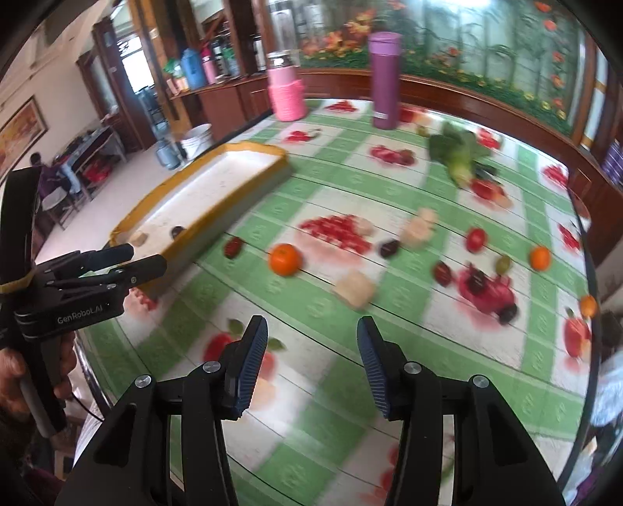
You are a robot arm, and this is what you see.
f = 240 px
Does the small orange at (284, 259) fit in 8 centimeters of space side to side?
Yes
